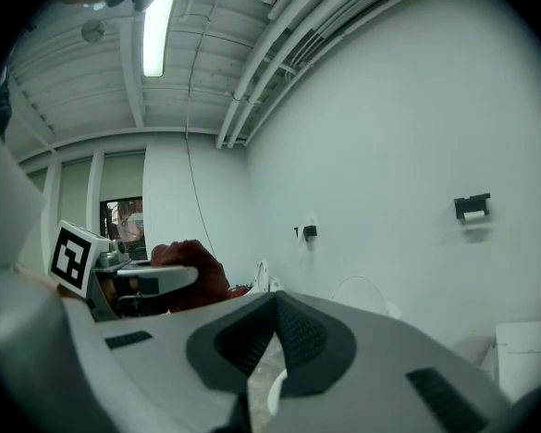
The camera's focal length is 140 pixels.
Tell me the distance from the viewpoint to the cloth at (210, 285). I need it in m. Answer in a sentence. The cloth at (210, 285) is at a depth of 0.17 m.
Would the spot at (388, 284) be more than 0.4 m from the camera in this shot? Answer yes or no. Yes.
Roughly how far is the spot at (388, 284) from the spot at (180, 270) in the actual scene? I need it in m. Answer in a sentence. In the real scene, the spot at (388, 284) and the spot at (180, 270) are separated by 1.05 m, point to point.
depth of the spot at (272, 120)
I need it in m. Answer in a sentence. The scene depth at the spot at (272, 120) is 1.57 m.
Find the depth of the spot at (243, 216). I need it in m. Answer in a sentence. The range from the camera to the spot at (243, 216) is 2.13 m.
